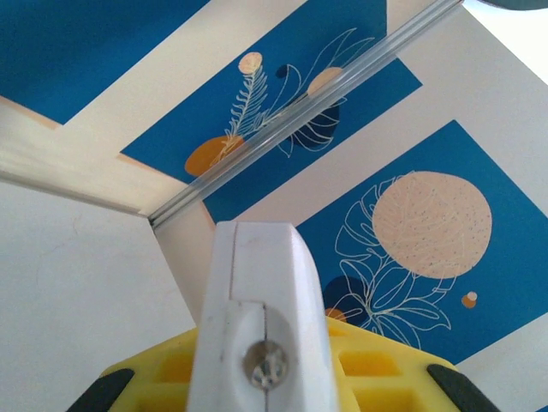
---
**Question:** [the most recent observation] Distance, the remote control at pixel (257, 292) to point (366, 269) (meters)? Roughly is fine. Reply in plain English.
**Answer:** Roughly 0.74 meters in a straight line.

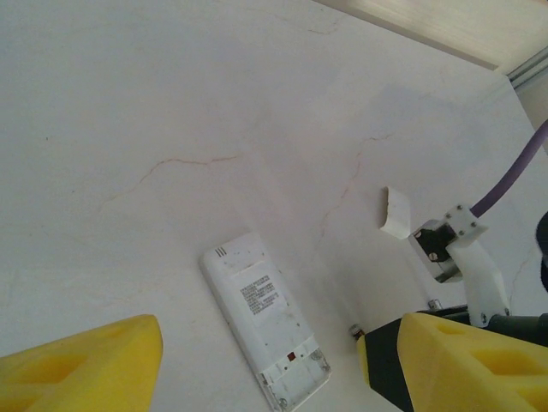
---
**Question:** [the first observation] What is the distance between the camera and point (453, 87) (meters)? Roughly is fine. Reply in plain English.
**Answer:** 0.77 meters, roughly.

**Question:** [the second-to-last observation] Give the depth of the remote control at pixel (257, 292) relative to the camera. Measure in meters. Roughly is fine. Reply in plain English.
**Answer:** 0.06 meters from the camera.

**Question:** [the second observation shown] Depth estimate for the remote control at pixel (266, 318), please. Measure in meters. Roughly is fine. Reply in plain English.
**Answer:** It's roughly 0.25 meters from the lens.

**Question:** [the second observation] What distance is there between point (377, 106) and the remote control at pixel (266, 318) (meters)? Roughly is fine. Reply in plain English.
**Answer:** About 0.33 meters apart.

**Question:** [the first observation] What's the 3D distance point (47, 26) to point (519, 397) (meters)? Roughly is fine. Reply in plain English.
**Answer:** About 0.96 meters.

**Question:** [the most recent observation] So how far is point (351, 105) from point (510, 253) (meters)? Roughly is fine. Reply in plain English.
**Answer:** I'd say 0.29 meters.

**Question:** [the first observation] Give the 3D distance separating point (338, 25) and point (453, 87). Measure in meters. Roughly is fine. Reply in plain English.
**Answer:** I'd say 0.31 meters.

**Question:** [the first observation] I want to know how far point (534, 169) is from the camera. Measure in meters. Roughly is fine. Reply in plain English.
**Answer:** I'd estimate 0.69 meters.

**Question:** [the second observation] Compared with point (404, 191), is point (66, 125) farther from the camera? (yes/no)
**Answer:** no

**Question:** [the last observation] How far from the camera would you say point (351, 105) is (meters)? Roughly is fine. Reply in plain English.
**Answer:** Approximately 0.42 meters.

